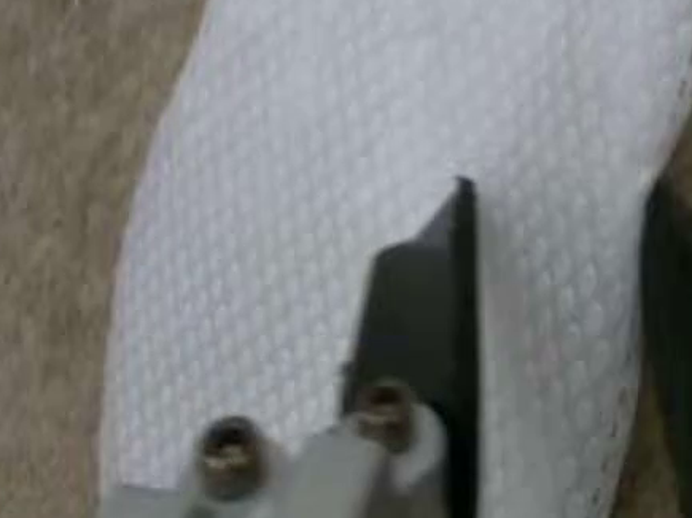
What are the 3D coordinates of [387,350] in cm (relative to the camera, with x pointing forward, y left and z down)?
(9.1, -0.5, 0.8)

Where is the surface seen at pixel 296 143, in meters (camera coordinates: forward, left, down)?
(0.147, 0.008, -0.016)

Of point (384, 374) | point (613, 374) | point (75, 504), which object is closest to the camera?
point (384, 374)

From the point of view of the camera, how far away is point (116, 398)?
16.2 cm

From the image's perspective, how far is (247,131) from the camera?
5.99 inches

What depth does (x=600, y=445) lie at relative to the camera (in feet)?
0.365

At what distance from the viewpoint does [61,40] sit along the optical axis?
0.194 m

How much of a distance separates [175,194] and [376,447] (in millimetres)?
96

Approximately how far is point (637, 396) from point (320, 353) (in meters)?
0.055

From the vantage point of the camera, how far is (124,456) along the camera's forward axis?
15.7 centimetres

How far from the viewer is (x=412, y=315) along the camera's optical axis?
0.311 feet

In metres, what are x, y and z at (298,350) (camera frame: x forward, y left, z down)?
(0.141, 0.008, 0.012)

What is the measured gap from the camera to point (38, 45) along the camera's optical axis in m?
0.199

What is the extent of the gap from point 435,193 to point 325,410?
34 mm

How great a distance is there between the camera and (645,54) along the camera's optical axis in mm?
112

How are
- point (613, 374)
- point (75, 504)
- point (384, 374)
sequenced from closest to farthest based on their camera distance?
point (384, 374)
point (613, 374)
point (75, 504)

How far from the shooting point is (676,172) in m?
0.111

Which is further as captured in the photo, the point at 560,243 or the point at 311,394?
the point at 311,394

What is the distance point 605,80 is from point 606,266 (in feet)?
0.072

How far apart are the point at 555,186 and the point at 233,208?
0.205ft

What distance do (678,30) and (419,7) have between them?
46mm

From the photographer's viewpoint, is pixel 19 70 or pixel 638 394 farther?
pixel 19 70
